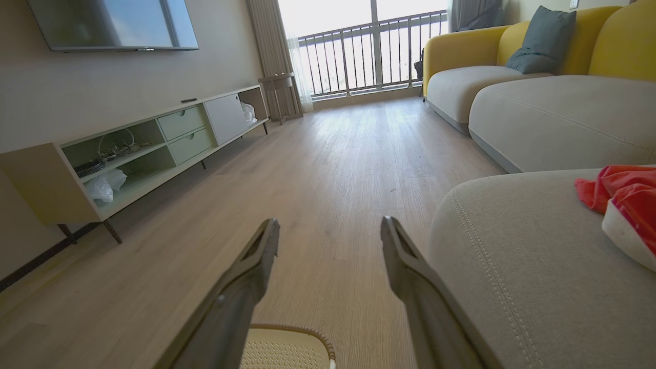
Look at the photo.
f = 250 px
farther item, the cabinet at pixel (153, 148) vs the spot at pixel (363, 35) = spot at pixel (363, 35)
line length the spot at pixel (493, 70) to the spot at pixel (298, 266) (m) = 1.72
greater camera distance (the spot at pixel (298, 266), the spot at pixel (493, 70)) = spot at pixel (493, 70)
estimated 3D distance, the spot at pixel (312, 38) to the cabinet at pixel (153, 148) (m) = 2.66
deeper object, the spot at pixel (312, 38) vs the spot at pixel (69, 58) = spot at pixel (312, 38)
3D dist the spot at pixel (69, 58) to the spot at pixel (198, 211) (m) = 1.04
